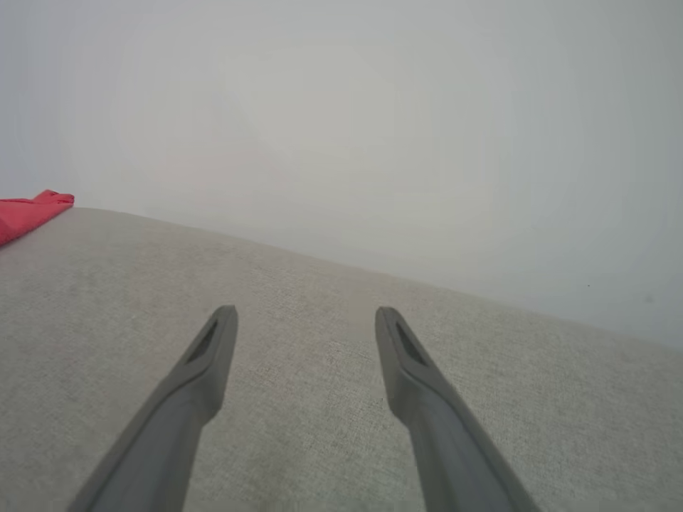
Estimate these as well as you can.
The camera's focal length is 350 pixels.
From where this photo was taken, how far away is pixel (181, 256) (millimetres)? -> The depth is 353 millimetres.
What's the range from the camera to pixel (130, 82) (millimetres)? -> 570 millimetres or so.
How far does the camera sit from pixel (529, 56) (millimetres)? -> Looks like 386 millimetres.
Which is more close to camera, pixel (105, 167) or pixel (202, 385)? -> pixel (202, 385)
